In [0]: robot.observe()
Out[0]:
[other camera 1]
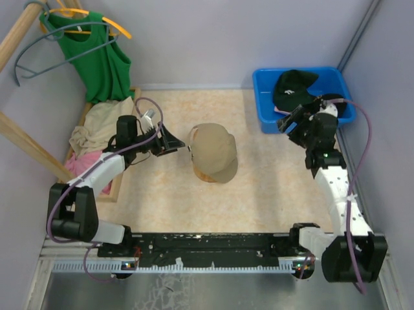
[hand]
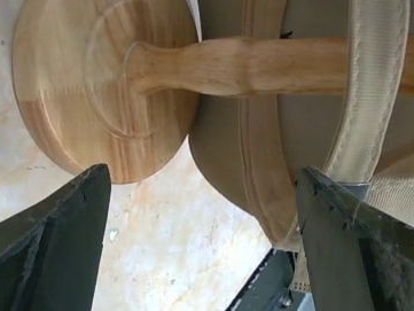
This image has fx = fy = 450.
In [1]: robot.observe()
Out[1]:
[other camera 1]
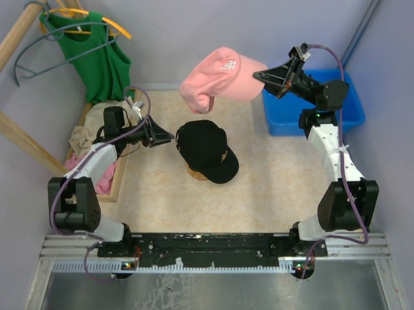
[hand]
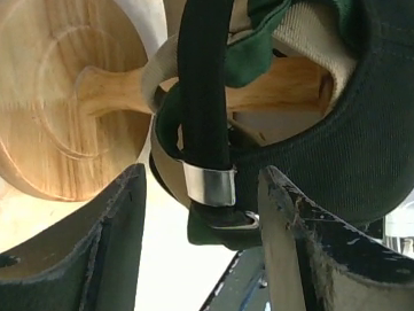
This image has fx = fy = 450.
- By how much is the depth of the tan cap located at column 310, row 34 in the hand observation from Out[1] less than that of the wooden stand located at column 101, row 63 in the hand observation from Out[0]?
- 3.6 in.
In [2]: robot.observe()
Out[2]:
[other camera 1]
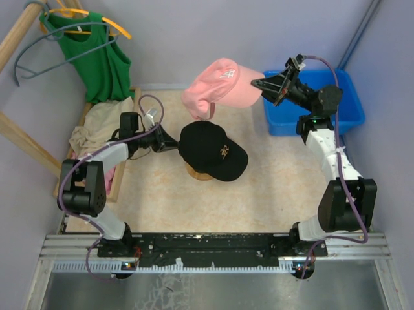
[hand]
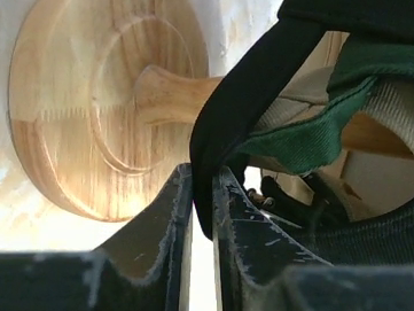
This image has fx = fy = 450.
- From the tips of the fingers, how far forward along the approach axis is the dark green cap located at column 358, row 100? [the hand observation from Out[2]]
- 0.7 in.
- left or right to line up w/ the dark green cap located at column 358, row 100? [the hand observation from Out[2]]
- Right.
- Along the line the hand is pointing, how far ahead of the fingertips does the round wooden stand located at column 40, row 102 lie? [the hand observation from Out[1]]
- 4.1 in.
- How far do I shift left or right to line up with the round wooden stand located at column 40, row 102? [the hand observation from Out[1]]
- Left: 4.0 in.
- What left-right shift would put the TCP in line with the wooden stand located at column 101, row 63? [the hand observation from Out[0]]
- Left: 2.4 in.
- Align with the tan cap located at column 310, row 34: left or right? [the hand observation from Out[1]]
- Right.
